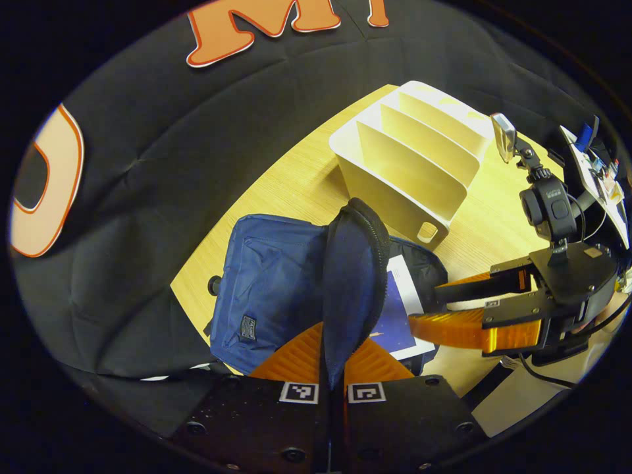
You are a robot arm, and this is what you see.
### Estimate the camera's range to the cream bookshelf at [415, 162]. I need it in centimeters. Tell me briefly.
The depth of the cream bookshelf at [415, 162] is 30.5 centimeters.

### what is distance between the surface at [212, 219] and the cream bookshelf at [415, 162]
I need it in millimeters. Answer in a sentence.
The estimated distance from the cream bookshelf at [415, 162] to the surface at [212, 219] is 493 millimeters.

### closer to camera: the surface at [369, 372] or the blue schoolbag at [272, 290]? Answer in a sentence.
Of the two, the surface at [369, 372] and the blue schoolbag at [272, 290], the one nearest the camera is the surface at [369, 372].

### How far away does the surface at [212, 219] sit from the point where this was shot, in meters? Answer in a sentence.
The camera is separated from the surface at [212, 219] by 0.512 meters.

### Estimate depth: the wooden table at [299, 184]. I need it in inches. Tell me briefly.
The depth of the wooden table at [299, 184] is 20.2 inches.

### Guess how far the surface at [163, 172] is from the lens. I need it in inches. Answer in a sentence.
Seen from the camera, the surface at [163, 172] lies at a depth of 11.5 inches.

